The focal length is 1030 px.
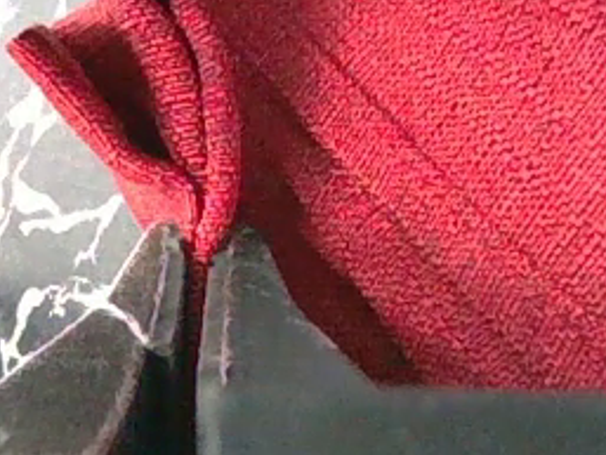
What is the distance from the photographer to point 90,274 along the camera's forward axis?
0.644 feet

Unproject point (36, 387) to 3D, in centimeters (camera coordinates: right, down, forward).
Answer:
(-2.2, 1.3, 8.6)

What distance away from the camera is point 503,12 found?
122 millimetres

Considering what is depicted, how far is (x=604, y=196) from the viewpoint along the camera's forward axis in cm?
11.1

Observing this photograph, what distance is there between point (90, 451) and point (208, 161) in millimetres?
72

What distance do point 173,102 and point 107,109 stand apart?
0.48 inches

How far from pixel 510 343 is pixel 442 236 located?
1.6cm

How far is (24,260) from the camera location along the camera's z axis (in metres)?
0.216

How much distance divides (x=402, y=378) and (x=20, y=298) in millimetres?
114

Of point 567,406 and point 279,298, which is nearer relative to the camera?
point 567,406

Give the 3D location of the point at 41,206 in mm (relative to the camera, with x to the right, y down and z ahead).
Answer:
(-55, -5, 214)

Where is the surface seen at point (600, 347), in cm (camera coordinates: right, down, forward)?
(3.1, 1.2, 11.0)

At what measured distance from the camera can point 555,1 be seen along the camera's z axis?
11.7 centimetres

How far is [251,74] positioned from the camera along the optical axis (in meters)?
0.149

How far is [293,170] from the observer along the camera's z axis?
0.142 meters

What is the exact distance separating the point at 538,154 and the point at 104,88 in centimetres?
6.6

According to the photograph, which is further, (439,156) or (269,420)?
(439,156)

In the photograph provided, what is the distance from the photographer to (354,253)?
0.135 metres

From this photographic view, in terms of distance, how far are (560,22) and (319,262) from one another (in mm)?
45

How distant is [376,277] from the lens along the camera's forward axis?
0.436ft

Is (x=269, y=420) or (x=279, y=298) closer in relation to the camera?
(x=269, y=420)
